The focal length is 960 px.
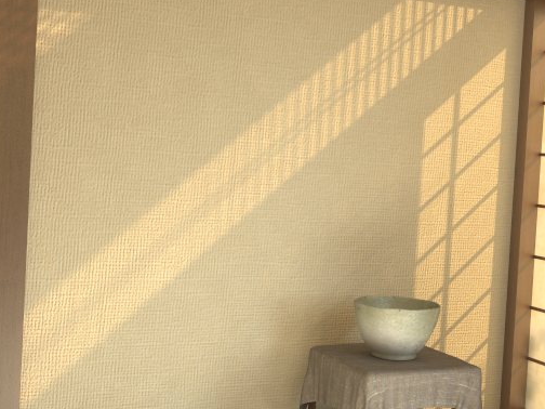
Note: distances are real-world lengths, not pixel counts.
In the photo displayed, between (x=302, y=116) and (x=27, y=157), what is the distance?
119 centimetres

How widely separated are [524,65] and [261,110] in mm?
1389

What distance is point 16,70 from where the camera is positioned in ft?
11.9

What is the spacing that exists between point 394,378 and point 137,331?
1069 mm

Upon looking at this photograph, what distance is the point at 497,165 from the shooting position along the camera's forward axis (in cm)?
461

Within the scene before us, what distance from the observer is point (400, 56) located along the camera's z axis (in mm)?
4358

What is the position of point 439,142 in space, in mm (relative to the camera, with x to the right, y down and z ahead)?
(785, -292, 4469)

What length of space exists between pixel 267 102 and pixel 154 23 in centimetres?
59

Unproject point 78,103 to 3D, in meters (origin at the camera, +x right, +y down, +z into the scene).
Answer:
(-0.76, -0.40, 3.81)

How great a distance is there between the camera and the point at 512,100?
4.61 meters

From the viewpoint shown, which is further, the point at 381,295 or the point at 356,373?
the point at 381,295

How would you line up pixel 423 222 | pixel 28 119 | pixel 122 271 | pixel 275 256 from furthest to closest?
pixel 423 222
pixel 275 256
pixel 122 271
pixel 28 119

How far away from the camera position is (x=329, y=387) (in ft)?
12.9

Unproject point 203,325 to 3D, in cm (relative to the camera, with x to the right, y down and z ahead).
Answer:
(-29, 51, 408)

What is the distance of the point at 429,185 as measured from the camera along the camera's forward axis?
176 inches

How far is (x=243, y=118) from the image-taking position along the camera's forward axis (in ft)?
13.4

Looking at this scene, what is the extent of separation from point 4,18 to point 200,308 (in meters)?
1.40

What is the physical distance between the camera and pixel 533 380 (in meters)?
4.62

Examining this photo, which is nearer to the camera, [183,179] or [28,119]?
[28,119]

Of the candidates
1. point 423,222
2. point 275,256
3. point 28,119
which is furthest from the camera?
point 423,222

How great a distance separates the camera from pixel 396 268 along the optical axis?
4.43 m

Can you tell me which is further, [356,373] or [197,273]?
[197,273]

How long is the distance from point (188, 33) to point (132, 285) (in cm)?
106
